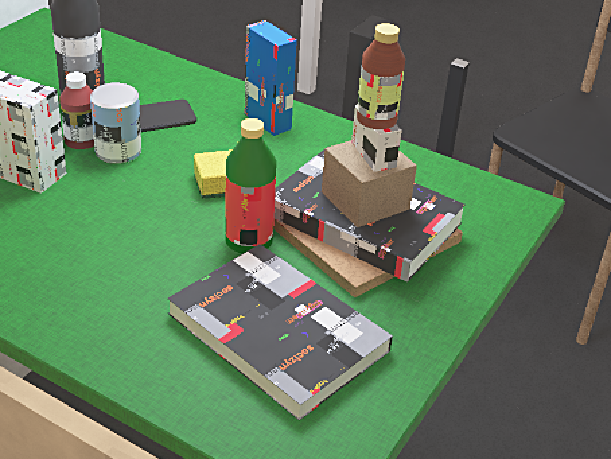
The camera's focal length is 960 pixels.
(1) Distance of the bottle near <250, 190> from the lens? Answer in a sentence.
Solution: Looking through the camera, the bottle near <250, 190> is about 1.29m away.
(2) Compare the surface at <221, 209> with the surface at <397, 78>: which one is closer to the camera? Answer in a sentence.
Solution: Weighing the surface at <221, 209> against the surface at <397, 78> for camera distance, the nearer is the surface at <397, 78>.
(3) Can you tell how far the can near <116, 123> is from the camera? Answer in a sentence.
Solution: The can near <116, 123> appears at a camera distance of 1.46m.
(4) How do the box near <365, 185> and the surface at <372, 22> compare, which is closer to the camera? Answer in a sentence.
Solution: Between the box near <365, 185> and the surface at <372, 22>, the lens is nearest to the box near <365, 185>.
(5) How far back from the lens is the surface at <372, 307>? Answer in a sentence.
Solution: From the viewpoint of this photo, the surface at <372, 307> is 1.29m away.
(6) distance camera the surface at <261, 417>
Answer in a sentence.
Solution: The estimated depth of the surface at <261, 417> from the camera is 1.13m.
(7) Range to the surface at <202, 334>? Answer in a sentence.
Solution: As far as I can tell, the surface at <202, 334> is 1.22m from the camera.
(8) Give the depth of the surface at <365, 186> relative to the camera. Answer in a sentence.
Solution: The surface at <365, 186> has a depth from the camera of 1.29m.
